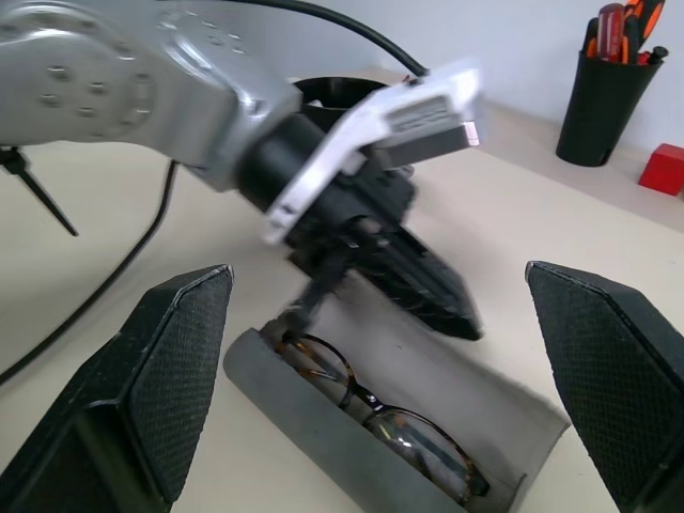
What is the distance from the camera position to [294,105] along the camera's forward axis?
189mm

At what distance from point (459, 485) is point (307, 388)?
3.03 inches

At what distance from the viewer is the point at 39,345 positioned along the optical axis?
24.9 centimetres

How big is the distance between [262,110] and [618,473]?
0.164 metres

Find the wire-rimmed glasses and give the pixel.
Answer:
(377, 414)

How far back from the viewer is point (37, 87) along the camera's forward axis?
14.6cm

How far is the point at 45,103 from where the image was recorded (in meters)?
0.152

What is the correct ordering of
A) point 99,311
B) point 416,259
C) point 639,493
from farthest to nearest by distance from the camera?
point 99,311 > point 416,259 > point 639,493

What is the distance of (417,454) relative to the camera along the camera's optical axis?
0.184 metres

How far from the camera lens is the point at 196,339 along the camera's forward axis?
0.258ft

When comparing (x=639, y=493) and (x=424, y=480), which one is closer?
(x=639, y=493)

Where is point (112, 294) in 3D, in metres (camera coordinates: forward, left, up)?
(0.286, 0.154, -0.026)

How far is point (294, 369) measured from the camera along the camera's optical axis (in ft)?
0.681

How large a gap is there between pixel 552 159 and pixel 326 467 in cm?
45.9

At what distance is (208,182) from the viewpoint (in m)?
0.200

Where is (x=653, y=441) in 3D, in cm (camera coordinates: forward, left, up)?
(6.1, -4.5, -2.7)

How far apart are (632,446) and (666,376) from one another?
0.013 meters

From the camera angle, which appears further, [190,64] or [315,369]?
[315,369]
